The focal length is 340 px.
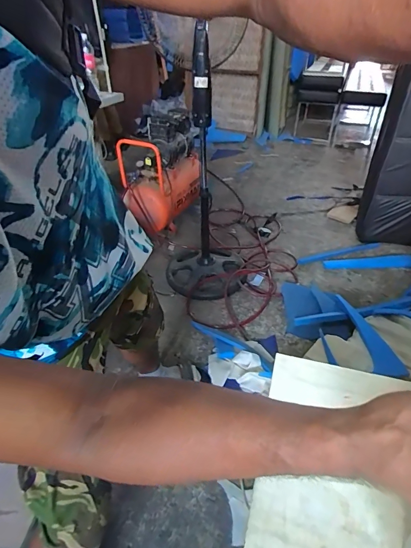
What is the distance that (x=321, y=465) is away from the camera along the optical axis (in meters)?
0.235

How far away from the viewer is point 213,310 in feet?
5.213

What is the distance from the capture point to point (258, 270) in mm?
1817

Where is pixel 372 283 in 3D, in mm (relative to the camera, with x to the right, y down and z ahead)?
(879, 49, 1786)

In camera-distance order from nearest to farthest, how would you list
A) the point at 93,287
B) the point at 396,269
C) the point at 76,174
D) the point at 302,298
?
the point at 76,174
the point at 93,287
the point at 302,298
the point at 396,269

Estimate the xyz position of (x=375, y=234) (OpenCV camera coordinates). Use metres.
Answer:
(1.034, -0.241, 2.074)

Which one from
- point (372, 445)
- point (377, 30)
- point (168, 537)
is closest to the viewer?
point (377, 30)

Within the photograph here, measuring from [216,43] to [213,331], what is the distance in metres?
1.203

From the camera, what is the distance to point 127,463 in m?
0.281

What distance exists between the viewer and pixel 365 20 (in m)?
0.197

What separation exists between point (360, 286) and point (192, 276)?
86.8 cm

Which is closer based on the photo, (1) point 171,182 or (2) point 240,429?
(2) point 240,429

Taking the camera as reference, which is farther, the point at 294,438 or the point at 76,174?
the point at 76,174

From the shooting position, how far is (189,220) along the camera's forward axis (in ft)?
7.595

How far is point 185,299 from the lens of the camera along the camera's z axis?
1.665 meters

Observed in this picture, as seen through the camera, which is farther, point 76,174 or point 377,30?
point 76,174

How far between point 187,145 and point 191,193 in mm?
300

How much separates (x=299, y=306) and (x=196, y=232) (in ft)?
3.100

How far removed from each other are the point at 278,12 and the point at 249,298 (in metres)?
1.468

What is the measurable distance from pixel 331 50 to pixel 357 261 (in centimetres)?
189.1

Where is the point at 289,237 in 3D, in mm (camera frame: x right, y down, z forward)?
(541, -233, 2184)

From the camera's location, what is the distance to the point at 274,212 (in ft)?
8.236

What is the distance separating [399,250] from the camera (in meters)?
2.062
